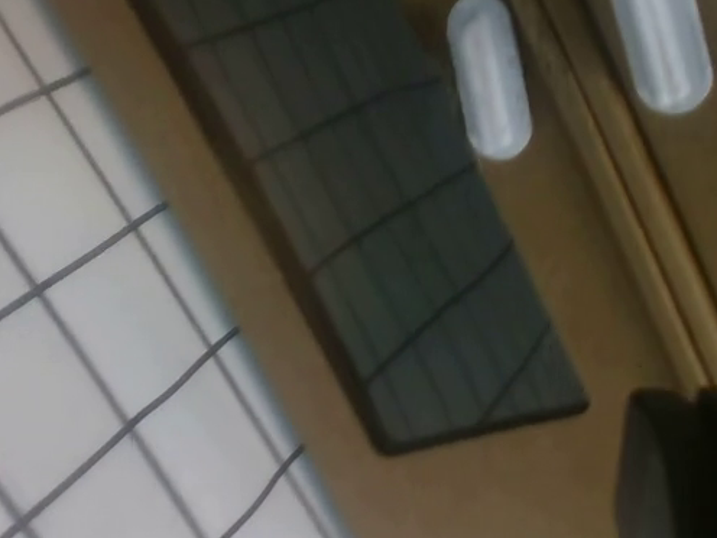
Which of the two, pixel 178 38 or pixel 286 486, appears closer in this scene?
pixel 178 38

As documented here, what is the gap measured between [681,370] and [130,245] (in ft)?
0.57

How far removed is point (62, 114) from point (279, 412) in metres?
0.12

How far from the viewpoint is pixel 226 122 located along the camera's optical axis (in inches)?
10.27

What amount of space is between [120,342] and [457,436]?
109mm

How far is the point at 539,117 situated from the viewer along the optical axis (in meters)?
0.20

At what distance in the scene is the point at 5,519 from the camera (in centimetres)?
23.5

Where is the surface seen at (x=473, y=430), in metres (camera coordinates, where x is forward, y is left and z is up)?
(0.257, -0.034, -0.048)

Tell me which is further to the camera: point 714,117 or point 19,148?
point 19,148

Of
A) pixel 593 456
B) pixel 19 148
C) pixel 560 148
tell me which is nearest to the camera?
pixel 560 148

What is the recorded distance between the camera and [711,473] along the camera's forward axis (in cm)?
9.0

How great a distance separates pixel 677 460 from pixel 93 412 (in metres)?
0.20

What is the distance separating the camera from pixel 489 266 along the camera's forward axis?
0.23 m

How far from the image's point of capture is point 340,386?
0.925 feet

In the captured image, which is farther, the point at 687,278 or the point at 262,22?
the point at 262,22

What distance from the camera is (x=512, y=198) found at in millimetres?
210

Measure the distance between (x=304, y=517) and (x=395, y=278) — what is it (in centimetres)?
10.9

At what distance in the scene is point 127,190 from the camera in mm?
293

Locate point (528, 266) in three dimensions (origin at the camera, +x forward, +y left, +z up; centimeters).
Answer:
(21.6, -4.2, 0.1)

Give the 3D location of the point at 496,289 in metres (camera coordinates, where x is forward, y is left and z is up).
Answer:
(0.229, -0.036, -0.006)

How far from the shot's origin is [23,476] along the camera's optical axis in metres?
0.24

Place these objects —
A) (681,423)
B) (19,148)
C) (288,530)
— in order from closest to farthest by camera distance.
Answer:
(681,423), (19,148), (288,530)

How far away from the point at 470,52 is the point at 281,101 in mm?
69
